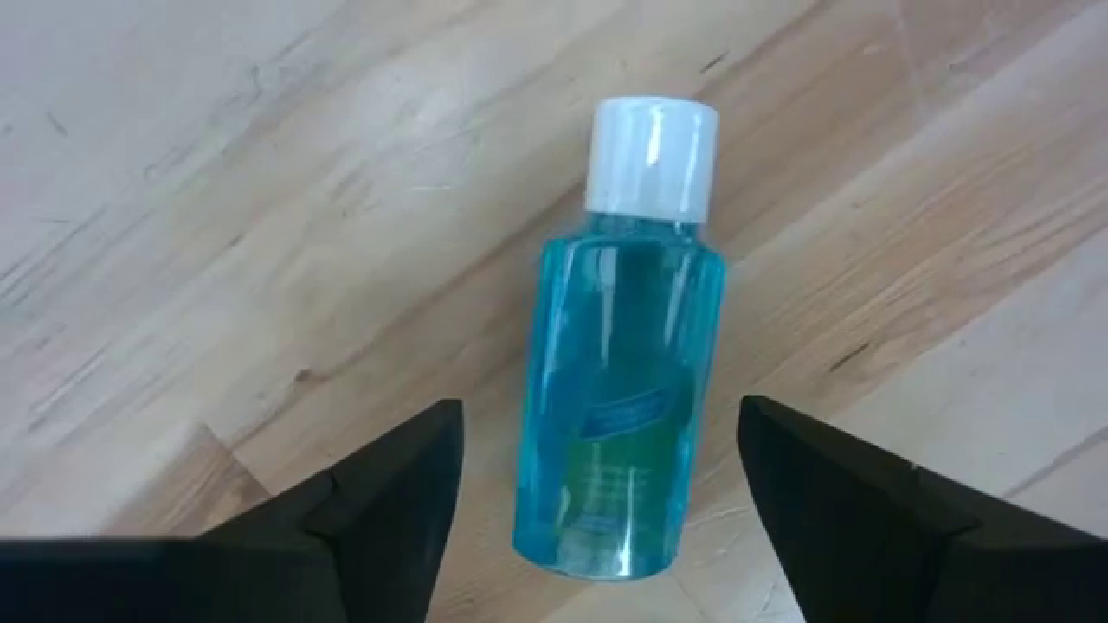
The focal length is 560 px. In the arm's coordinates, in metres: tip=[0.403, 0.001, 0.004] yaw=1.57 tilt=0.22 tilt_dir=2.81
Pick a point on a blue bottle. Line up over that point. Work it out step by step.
Blue bottle: pixel (617, 381)
Spot straight below the gripper: (609, 414)
Error right in the image ≈ -0.001 m
Error up in the image ≈ 0.009 m
Image right, in the arm's axes = (cos(yaw), sin(yaw)) = (cos(1.57), sin(1.57)) = (0.001, 1.000)
Image up, in the arm's axes = (-sin(yaw), cos(yaw)) = (-1.000, 0.001)
Move = error right × image right + error up × image up = -0.001 × (0.001, 1.000) + 0.009 × (-1.000, 0.001) = (-0.009, -0.001) m
Target = tip + move = (0.403, 0.001) + (-0.009, -0.001) = (0.394, 0.000) m
Distance to move = √((-0.009)² + (-0.001)²) = 0.009 m
Lined up already (within 0.02 m)? 0.009 < 0.02, so yes
